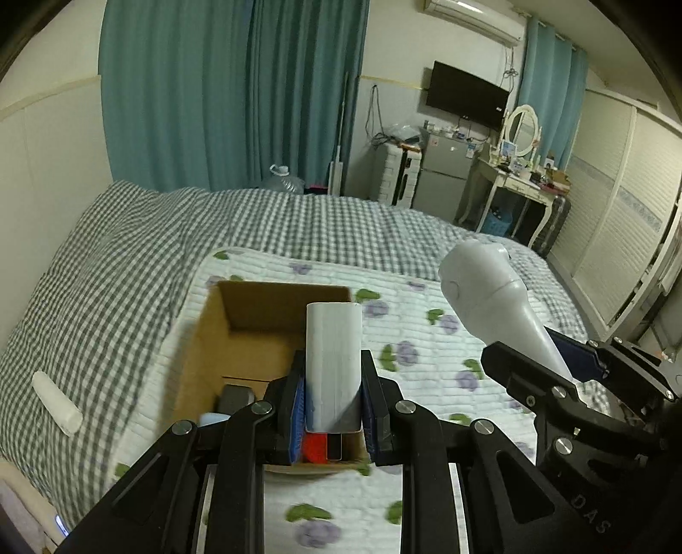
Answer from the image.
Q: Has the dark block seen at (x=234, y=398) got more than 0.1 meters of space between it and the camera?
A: Yes
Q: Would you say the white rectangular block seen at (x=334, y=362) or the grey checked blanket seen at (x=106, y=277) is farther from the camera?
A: The grey checked blanket
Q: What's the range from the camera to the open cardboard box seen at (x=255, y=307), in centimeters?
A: 36.1 centimeters
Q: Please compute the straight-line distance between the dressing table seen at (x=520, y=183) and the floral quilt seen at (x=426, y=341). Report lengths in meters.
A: 2.023 meters
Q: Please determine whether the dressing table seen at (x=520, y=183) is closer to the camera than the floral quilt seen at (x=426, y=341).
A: No
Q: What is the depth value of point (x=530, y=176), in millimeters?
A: 1639 millimeters
